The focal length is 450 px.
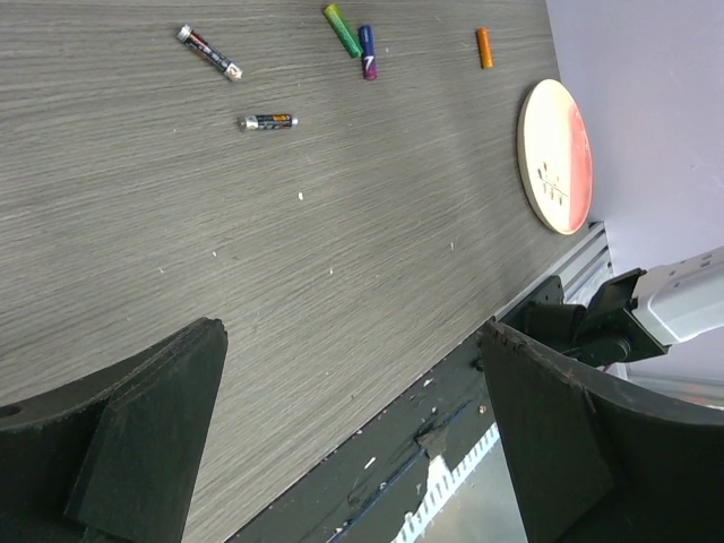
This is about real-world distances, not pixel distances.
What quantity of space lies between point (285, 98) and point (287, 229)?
0.312 feet

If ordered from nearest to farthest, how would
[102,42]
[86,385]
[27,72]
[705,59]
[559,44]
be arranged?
[86,385]
[27,72]
[102,42]
[705,59]
[559,44]

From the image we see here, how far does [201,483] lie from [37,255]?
0.161 m

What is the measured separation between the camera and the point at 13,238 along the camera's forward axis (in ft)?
0.698

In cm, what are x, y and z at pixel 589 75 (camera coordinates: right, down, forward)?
(33.6, -29.5, 65.1)

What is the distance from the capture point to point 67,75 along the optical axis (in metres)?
0.230

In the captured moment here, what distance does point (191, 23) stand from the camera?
0.276 metres

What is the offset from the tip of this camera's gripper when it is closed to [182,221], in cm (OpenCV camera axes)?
(-10.6, -5.0, 11.9)

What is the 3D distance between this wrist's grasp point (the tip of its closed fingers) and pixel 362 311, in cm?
21.7

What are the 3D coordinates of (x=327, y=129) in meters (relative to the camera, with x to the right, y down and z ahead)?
(-0.028, -0.113, 0.347)

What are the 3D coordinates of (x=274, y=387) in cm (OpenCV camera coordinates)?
(-6.2, 7.9, 30.8)

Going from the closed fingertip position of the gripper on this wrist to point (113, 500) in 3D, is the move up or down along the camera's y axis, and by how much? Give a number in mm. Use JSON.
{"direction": "down", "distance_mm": 23}

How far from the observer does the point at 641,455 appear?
0.066m

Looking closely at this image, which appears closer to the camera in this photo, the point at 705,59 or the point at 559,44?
the point at 705,59

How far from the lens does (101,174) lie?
9.43 inches

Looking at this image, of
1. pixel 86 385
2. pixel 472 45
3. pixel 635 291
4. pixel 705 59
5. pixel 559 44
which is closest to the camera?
pixel 86 385

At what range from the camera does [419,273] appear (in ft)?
1.362

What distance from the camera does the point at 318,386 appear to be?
1.092 feet

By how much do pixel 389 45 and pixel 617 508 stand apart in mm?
408

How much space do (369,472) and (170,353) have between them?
0.980ft

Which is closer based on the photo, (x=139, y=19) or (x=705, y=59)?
(x=139, y=19)

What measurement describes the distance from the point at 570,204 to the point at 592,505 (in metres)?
0.624

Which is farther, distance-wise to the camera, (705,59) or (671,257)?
(671,257)

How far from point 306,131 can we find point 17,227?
0.632ft

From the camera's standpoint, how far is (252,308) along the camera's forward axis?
298mm

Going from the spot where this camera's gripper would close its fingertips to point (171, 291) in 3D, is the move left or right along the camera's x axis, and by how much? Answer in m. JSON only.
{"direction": "left", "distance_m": 0.111}

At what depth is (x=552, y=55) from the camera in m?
0.634
